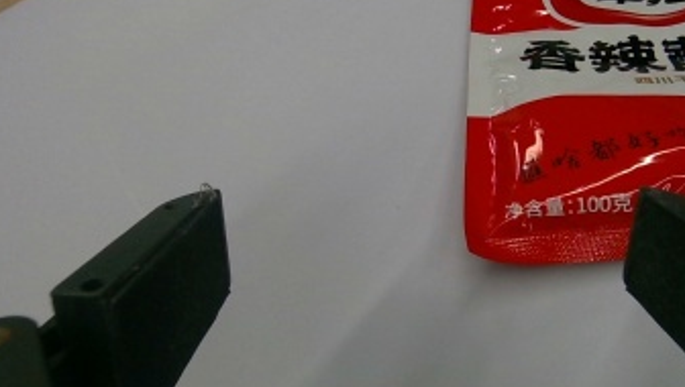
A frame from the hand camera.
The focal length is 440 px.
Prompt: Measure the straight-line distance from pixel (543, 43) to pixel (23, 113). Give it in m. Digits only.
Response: 0.274

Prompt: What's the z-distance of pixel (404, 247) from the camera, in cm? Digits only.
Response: 15.7

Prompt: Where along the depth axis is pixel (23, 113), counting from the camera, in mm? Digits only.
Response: 256

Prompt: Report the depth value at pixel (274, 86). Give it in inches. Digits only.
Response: 8.7

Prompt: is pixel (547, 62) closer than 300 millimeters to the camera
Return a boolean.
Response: true

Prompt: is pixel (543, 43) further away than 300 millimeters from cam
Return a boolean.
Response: false

